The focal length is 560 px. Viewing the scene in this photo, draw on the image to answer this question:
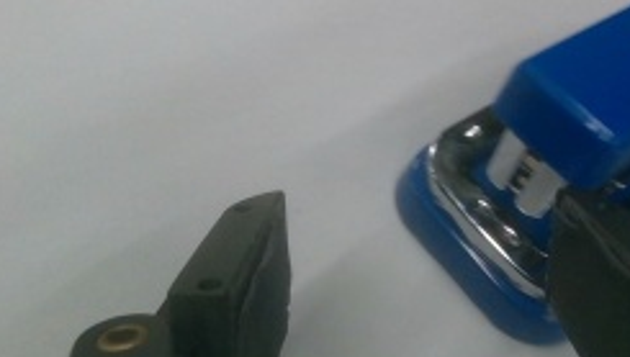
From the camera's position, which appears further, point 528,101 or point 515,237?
point 515,237

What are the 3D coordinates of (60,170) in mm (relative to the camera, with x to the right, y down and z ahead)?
(-61, -2, 140)

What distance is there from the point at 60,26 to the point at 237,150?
0.07 metres

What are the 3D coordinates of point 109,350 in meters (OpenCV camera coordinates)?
(-0.023, 0.019, 0.064)

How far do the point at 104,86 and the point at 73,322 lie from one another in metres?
0.07

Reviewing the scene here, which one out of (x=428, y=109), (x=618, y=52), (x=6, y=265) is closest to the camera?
(x=618, y=52)

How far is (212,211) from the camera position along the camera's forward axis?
136 millimetres

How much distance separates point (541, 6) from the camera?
0.19 metres

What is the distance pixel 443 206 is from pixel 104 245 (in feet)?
0.26

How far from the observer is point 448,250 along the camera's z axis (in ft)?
0.42

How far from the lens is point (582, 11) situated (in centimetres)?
19.5

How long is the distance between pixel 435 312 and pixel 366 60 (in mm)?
81

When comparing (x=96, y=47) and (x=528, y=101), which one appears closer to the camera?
(x=528, y=101)

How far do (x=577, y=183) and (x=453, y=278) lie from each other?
0.05 meters

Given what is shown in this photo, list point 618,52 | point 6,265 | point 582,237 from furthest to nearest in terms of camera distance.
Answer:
point 6,265 → point 618,52 → point 582,237

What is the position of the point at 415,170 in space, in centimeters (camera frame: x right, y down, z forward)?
(2.5, -0.2, 13.5)

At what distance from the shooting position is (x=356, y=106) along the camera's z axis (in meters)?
0.16

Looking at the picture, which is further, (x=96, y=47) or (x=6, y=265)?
(x=96, y=47)

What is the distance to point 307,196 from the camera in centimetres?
14.1

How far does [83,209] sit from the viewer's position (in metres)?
0.13

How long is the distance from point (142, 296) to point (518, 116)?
0.09m

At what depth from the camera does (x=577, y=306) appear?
0.08 m

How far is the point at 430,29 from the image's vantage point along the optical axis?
0.594ft
